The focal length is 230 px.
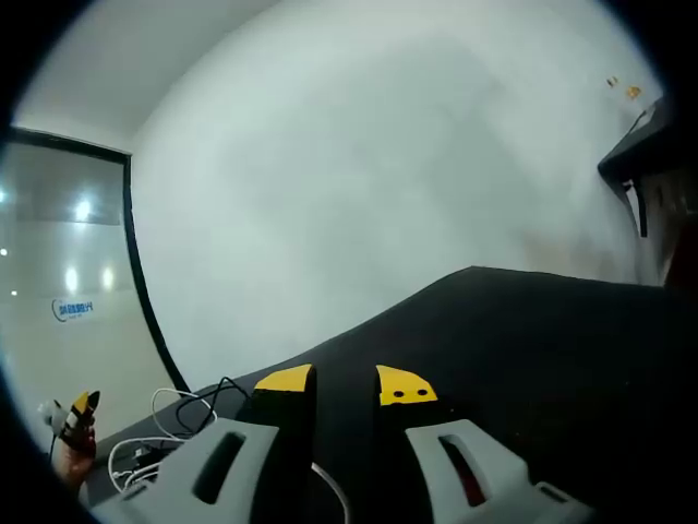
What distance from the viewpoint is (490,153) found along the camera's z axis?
0.496 meters

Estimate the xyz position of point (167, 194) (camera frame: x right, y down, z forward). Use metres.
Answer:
(-0.827, -0.303, 0.781)

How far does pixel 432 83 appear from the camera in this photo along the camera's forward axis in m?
0.521

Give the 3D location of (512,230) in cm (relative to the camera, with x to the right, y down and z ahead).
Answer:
(43.3, -7.9, 49.2)

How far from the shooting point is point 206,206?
0.711 metres

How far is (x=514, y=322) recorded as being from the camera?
0.158m

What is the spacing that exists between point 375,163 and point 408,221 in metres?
0.179

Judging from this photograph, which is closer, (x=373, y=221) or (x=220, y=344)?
(x=373, y=221)

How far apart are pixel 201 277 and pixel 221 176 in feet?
1.233

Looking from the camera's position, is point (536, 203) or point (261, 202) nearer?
point (536, 203)

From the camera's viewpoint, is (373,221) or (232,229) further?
(232,229)

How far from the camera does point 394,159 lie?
0.561 metres

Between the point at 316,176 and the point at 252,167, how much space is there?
0.240 meters

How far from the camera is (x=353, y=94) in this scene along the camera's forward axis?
0.581 metres

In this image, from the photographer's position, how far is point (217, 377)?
2.371ft

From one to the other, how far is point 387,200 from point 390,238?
3.90 inches

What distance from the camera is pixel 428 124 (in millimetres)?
535

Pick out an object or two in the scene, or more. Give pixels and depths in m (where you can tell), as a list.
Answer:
- black tabletop (524, 328): 0.139 m
- white wires (164, 420)
